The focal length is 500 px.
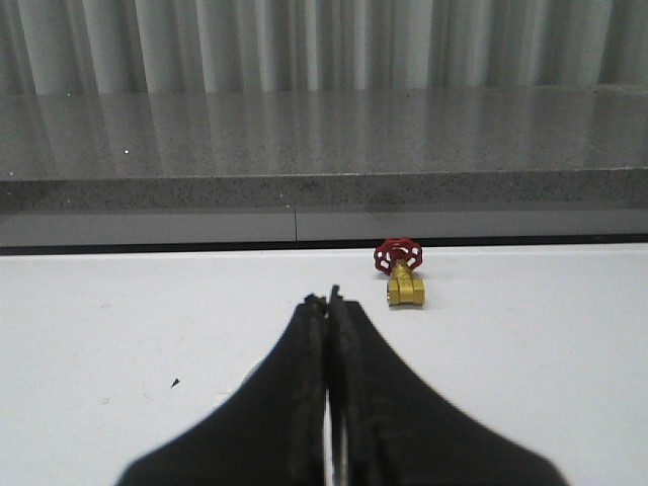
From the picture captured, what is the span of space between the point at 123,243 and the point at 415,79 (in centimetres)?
76.9

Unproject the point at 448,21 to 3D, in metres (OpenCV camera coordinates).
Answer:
(0.272, -0.438, 1.103)

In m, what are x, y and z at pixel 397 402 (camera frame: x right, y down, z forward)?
(0.011, 0.028, 0.076)

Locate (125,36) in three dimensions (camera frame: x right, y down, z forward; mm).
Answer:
(-436, -401, 1092)

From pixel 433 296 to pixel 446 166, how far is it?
0.523 feet

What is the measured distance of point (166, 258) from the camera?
1.923 feet

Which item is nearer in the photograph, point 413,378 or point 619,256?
point 413,378

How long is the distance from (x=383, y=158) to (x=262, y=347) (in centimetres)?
28.9

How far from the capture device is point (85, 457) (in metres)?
0.332

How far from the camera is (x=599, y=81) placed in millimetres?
1123

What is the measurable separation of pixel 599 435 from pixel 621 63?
1.065m

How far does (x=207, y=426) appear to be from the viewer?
0.225 feet

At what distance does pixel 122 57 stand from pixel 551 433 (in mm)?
1094

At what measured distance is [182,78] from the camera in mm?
1129

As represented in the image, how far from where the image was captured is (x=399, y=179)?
1.842ft

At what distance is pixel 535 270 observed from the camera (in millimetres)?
536

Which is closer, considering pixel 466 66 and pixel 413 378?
pixel 413 378

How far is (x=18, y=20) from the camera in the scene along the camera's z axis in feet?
3.530

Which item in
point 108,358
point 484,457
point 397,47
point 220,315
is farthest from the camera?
point 397,47

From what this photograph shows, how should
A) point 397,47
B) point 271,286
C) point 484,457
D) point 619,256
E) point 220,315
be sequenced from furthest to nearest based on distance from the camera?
point 397,47
point 619,256
point 271,286
point 220,315
point 484,457

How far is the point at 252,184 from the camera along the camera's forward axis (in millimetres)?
567

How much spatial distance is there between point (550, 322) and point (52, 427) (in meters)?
0.413

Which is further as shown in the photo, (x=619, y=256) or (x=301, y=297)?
(x=619, y=256)
